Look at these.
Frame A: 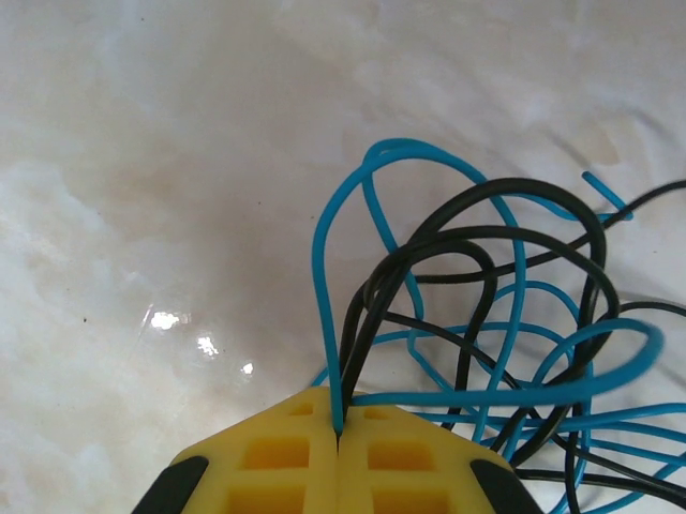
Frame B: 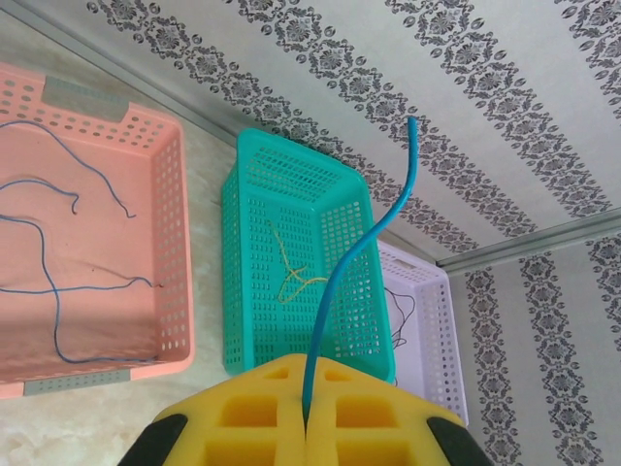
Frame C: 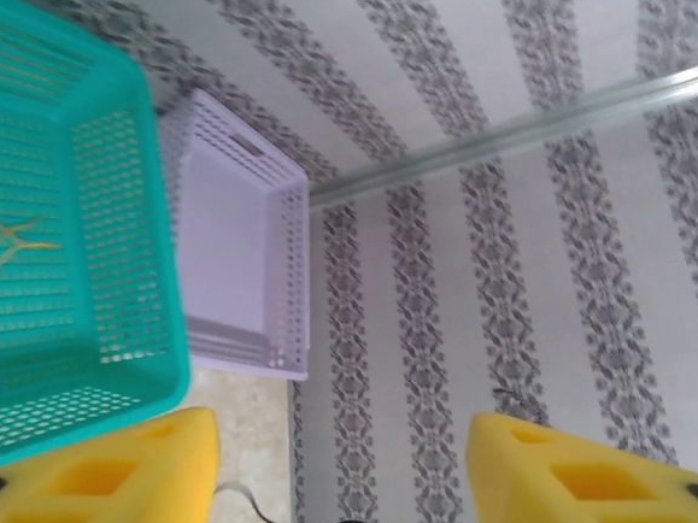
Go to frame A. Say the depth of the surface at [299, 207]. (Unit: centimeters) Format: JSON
{"value_cm": 10.9}
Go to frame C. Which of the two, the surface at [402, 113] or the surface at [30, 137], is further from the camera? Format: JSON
{"value": "surface at [402, 113]"}
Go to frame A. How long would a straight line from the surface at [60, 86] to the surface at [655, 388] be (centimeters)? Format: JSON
{"value_cm": 17.5}
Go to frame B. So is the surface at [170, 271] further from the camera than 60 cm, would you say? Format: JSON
{"value": false}
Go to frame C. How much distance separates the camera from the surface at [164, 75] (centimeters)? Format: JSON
{"value_cm": 59.3}
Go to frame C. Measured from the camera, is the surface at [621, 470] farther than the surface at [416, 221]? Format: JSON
{"value": false}
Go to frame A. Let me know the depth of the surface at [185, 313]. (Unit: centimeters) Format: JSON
{"value_cm": 11.4}
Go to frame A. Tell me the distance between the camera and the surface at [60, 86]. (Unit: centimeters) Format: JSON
{"value_cm": 10.7}
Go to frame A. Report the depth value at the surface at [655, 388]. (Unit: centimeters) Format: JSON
{"value_cm": 11.2}
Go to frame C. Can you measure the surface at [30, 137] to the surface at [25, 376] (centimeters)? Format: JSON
{"value_cm": 23.3}
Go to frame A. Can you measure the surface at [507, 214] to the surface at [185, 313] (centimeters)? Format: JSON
{"value_cm": 8.7}
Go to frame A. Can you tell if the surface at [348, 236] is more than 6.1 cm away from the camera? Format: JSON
{"value": true}
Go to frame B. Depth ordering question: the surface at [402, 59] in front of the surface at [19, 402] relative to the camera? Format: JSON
{"value": false}
